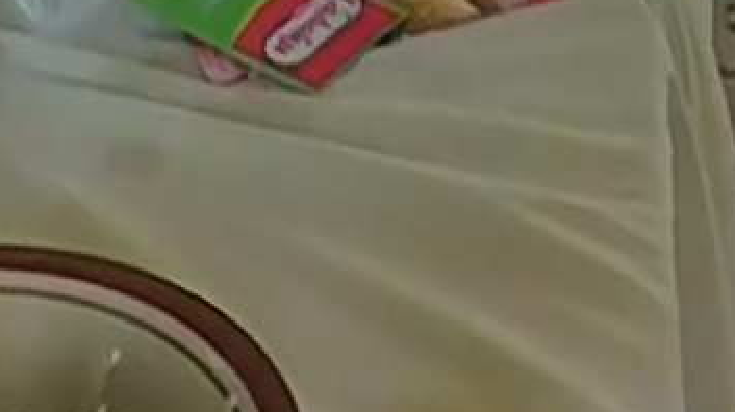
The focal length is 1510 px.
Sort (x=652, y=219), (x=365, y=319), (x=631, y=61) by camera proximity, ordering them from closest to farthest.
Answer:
(x=365, y=319)
(x=652, y=219)
(x=631, y=61)

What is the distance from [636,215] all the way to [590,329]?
6.3 cm

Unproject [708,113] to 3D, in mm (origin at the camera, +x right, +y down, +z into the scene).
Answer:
(152, -41, 680)

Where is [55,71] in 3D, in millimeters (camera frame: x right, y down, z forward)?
(-118, -51, 573)

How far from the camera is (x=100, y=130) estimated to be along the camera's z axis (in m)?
0.539

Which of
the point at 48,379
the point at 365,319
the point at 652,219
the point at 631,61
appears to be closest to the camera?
the point at 48,379

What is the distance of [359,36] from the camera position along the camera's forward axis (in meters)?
0.590

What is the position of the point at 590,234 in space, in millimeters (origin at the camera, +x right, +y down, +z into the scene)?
(69, 9, 473)

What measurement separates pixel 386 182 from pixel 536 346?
82 millimetres

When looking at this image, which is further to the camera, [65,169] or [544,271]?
[65,169]

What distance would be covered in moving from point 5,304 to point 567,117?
22.5 centimetres

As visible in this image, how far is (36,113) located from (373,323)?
176 millimetres

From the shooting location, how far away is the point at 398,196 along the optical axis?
48.0cm

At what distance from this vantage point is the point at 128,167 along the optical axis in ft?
1.686

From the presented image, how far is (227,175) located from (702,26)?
0.277 m

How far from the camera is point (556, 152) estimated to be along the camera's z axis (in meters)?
0.511

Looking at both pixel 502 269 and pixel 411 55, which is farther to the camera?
pixel 411 55

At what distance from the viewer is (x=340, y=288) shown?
456 millimetres

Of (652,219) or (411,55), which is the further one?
(411,55)

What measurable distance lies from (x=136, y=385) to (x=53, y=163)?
7.15 inches

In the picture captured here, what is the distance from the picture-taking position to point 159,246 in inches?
18.74

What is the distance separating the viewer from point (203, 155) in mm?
514

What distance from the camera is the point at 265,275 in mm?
466
